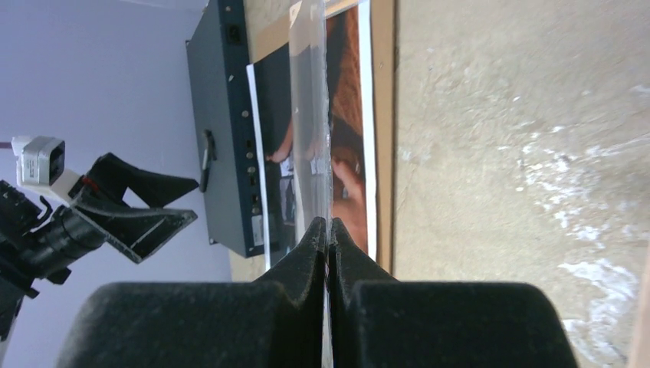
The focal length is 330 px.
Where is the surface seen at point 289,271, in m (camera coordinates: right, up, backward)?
(-0.011, -0.021, -0.085)

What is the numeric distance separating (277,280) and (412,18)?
24.7cm

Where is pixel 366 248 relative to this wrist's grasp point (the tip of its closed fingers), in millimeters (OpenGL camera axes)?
(37, -43, -184)

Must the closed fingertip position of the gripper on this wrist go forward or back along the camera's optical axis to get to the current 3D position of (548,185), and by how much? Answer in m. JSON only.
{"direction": "forward", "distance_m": 0.040}

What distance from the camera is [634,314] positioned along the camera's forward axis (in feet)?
0.537

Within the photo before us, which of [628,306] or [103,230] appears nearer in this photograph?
[628,306]

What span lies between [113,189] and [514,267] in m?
0.448

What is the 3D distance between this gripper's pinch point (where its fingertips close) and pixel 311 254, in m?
0.053

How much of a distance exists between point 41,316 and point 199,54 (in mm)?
619

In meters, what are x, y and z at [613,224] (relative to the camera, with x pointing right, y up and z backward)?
(0.143, -0.018, -0.166)

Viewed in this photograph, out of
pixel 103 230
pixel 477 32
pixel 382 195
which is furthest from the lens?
pixel 103 230

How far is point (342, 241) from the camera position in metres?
0.109

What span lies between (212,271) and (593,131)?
32.71 inches

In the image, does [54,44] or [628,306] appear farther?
[54,44]

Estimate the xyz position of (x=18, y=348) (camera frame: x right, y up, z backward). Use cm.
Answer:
(-61.7, -31.3, -65.0)

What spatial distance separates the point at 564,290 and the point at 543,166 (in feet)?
0.236

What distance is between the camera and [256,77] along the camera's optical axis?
20.38 inches

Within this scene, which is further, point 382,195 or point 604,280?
point 382,195

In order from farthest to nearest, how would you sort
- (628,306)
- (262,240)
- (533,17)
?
(262,240), (533,17), (628,306)

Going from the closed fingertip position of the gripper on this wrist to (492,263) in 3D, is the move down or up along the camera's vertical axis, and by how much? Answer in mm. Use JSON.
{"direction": "down", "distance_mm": 35}

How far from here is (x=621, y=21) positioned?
15.4cm

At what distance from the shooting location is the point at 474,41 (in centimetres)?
21.6

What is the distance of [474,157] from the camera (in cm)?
22.8

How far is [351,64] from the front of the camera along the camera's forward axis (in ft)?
1.053

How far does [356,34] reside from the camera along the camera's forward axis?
310 millimetres

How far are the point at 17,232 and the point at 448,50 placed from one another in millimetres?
474

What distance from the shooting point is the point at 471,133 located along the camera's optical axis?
0.743 feet
